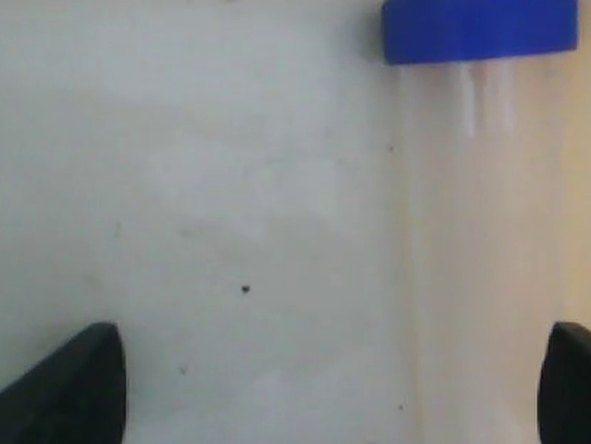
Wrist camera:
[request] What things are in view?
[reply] Capped clear tube, pale surface, dark gripper fingertips
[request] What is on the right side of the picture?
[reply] It is a clear tube with a blue cap.
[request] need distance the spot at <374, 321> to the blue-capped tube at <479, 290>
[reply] The straight-line distance between the spot at <374, 321> and the blue-capped tube at <479, 290> is 0.023 meters.
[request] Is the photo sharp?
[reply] No, the photo is rather blurry and low in detail.
